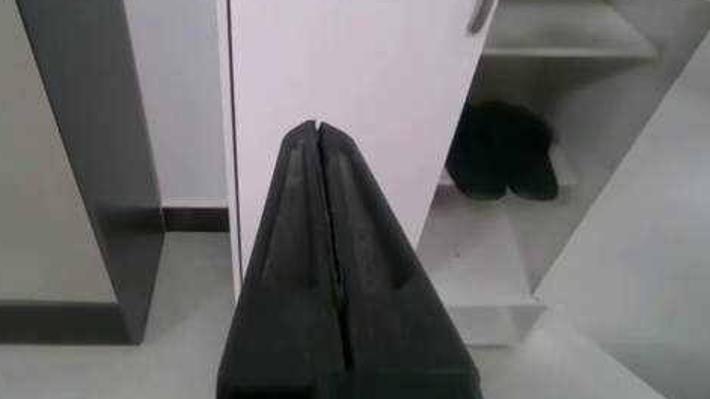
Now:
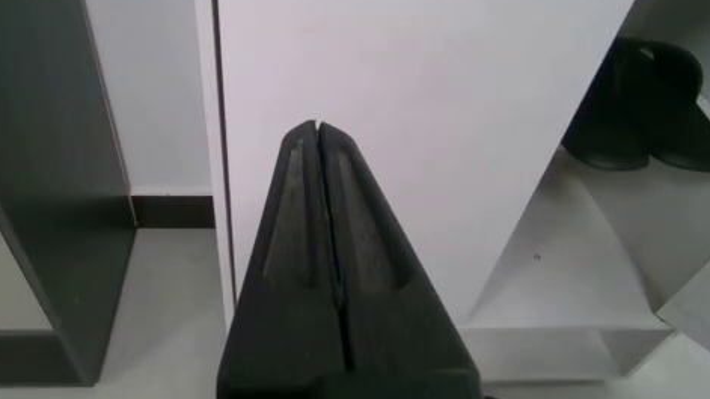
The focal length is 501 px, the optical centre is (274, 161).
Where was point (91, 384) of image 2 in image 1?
[138, 344]
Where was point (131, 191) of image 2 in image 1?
[162, 204]
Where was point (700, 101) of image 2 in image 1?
[550, 151]
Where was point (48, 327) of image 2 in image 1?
[115, 300]
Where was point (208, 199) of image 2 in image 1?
[225, 210]
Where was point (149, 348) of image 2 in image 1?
[178, 320]
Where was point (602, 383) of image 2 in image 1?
[508, 346]
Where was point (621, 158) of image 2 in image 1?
[488, 192]
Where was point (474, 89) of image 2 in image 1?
[382, 157]
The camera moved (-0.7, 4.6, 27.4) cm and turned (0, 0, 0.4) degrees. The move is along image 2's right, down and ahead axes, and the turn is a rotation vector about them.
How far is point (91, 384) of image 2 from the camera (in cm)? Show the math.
Same point in image 1: (138, 344)
Lens distortion: small
With the camera's turn undone = (138, 344) rotated by (0, 0, -0.4) degrees = (139, 345)
Parallax in x = 139 - 91 = 48 px
Pixels from centre = 139 - 274 = -135 px
Depth = (focal length · move right - pixels from centre · move ahead) / parallax = (501 · (-0.7) - (-135) · 27.4) / 48 = (-350.7 - (-3699)) / 48 = 3348.3 / 48 = 69.8 cm
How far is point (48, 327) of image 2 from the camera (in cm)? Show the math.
Same point in image 1: (115, 300)
Lens distortion: small
With the camera's turn undone = (115, 300) rotated by (0, 0, -0.4) degrees = (116, 301)
Parallax in x = 116 - 48 = 68 px
Pixels from centre = 116 - 274 = -158 px
Depth = (focal length · move right - pixels from centre · move ahead) / parallax = (501 · (-0.7) - (-158) · 27.4) / 68 = (-350.7 - (-4329.2)) / 68 = 3978.5 / 68 = 58.5 cm
